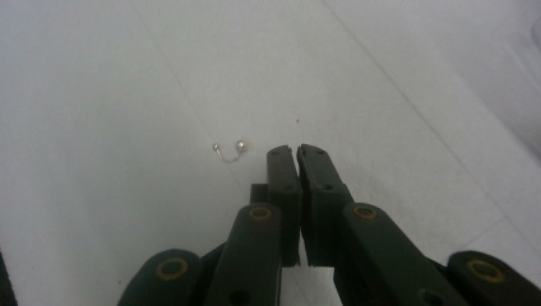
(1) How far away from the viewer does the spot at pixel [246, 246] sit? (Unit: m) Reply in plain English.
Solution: Seen from the camera, the spot at pixel [246, 246] lies at a depth of 0.060 m.
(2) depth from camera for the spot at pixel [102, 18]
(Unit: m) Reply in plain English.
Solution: The z-distance from the camera to the spot at pixel [102, 18] is 0.159 m.
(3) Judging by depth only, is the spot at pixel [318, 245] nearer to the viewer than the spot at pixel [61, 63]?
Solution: Yes.
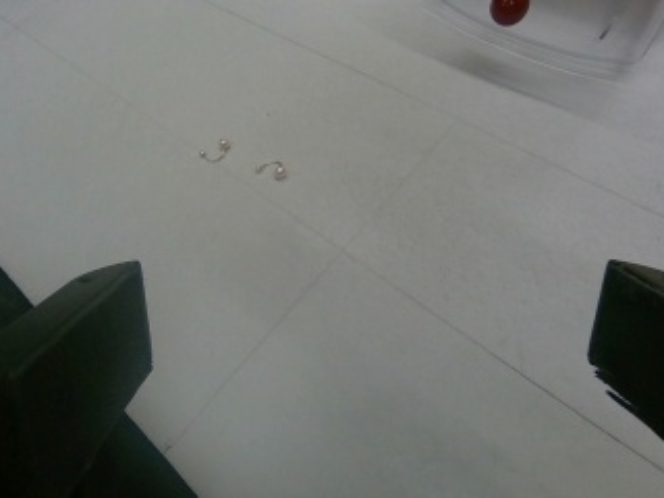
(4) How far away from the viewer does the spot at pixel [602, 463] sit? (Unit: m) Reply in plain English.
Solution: Seen from the camera, the spot at pixel [602, 463] lies at a depth of 0.153 m.
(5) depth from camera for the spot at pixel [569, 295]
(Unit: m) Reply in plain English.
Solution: The z-distance from the camera to the spot at pixel [569, 295] is 0.180 m.
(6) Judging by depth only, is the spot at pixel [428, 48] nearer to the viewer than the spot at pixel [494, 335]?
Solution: No.
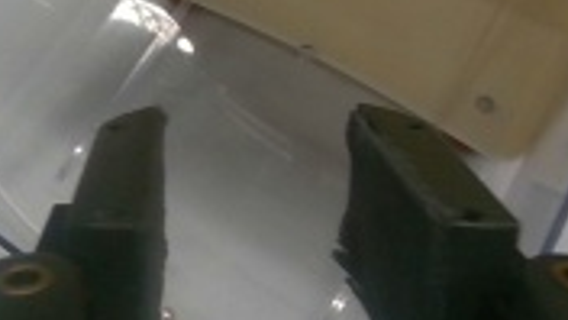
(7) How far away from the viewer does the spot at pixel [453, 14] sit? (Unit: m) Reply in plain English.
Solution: Seen from the camera, the spot at pixel [453, 14] lies at a depth of 0.203 m.
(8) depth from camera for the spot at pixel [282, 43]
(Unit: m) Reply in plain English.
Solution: The z-distance from the camera to the spot at pixel [282, 43] is 0.212 m.
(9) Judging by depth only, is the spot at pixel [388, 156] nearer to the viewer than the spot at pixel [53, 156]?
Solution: Yes.
